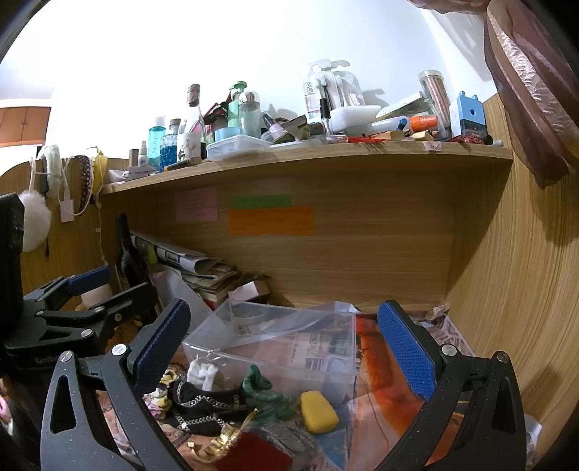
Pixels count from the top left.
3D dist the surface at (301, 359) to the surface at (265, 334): 10 centimetres
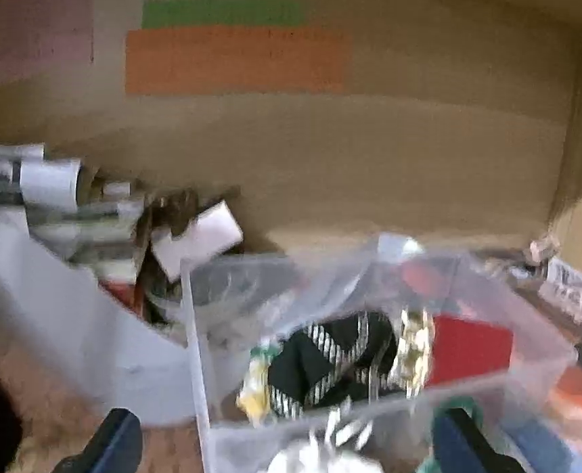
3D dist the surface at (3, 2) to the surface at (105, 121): 17 centimetres
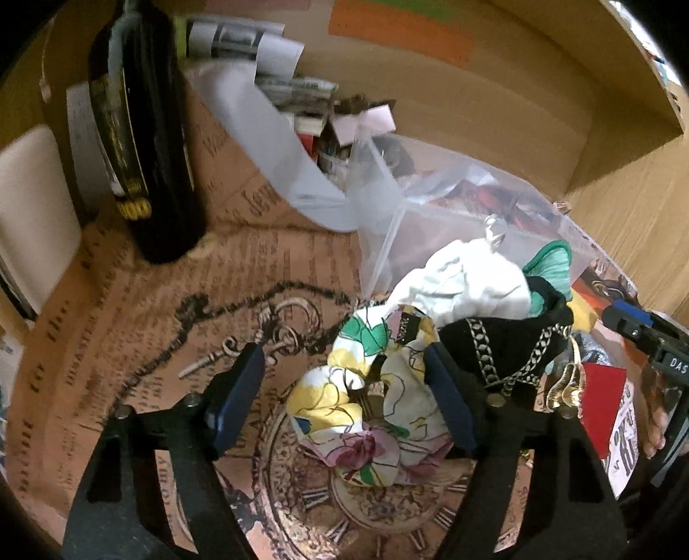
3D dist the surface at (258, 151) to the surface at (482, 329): 22 centimetres
